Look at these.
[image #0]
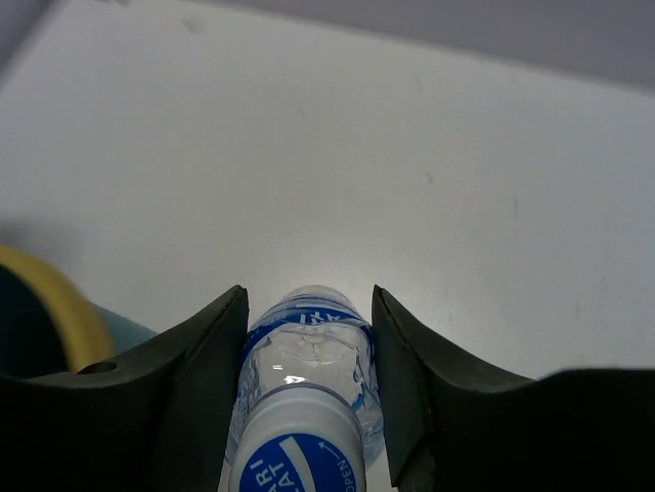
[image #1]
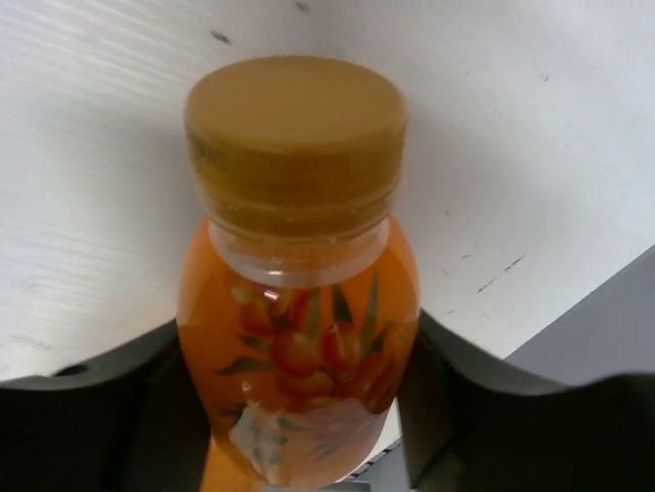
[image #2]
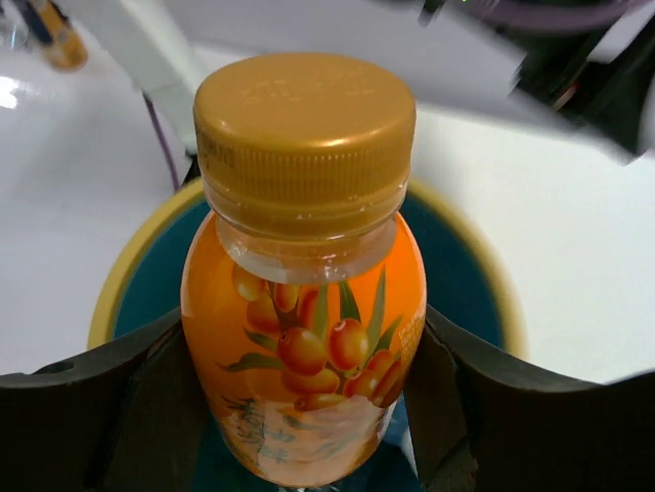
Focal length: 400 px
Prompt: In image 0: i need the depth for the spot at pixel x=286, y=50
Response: About 63.9 centimeters

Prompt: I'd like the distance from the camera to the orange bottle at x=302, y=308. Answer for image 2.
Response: About 8.1 centimeters

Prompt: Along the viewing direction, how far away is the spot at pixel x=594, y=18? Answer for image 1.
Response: About 10.8 centimeters

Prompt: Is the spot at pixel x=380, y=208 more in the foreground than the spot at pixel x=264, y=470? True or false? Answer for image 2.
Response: True

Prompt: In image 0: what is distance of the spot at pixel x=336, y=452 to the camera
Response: About 8.8 centimeters

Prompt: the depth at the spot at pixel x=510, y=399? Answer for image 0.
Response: About 4.2 centimeters

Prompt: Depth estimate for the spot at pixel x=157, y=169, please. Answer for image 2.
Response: About 58.0 centimeters

